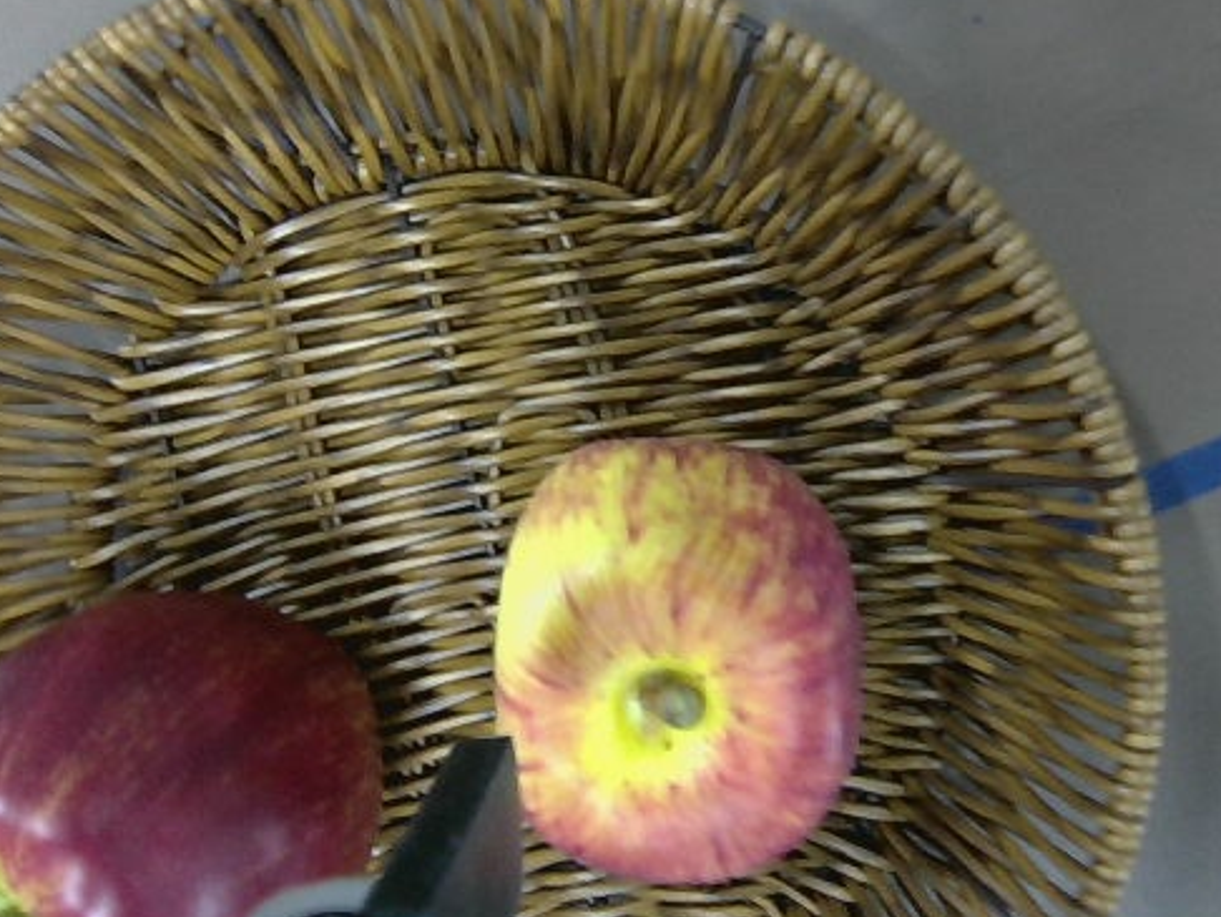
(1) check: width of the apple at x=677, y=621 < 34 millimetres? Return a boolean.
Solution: false
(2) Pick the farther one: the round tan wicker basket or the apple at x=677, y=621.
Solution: The round tan wicker basket sits farther back.
